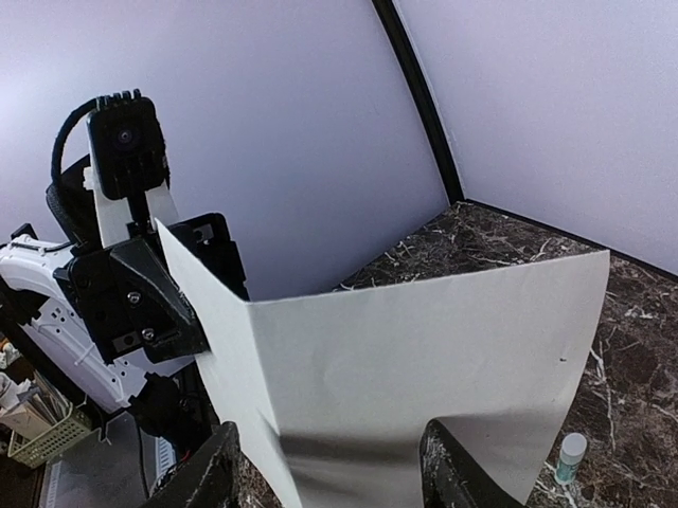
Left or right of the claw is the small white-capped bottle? Right
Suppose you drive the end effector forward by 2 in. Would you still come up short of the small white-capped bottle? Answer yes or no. Yes
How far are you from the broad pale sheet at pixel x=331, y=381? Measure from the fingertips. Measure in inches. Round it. About 1 in
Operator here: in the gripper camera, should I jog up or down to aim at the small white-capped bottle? Down
